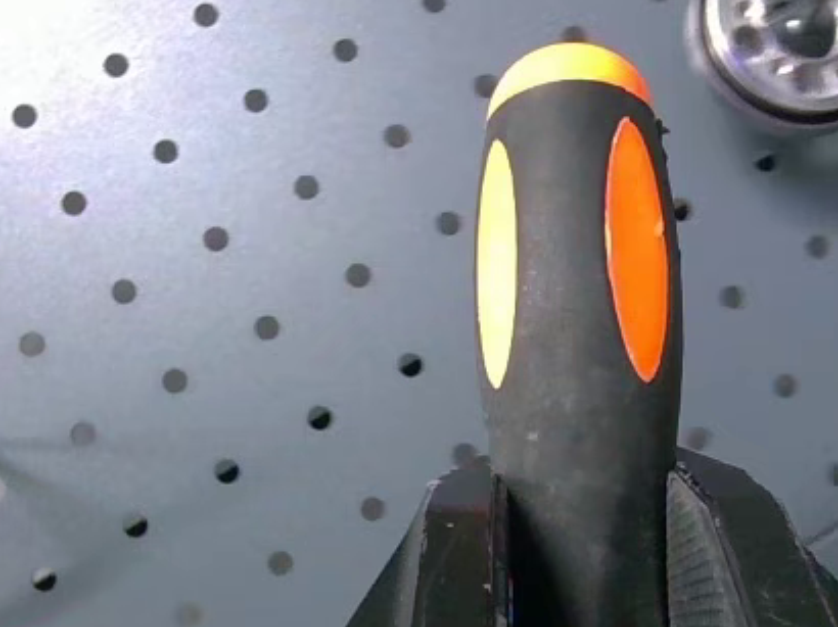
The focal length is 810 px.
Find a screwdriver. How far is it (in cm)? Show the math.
Location: (577, 250)
Endpoints: (494, 472), (672, 465)
Span in pixels = √((672 - 494)² + (472 - 465)²) = 178 px
Physical span ≈ 2.0 cm
Distance from the camera = focal length × physical span / span in pixels = 810 × 2.0 / 178 = 9.1 cm
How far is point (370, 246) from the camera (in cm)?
22.6
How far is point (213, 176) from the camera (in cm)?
22.6
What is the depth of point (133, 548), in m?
0.221
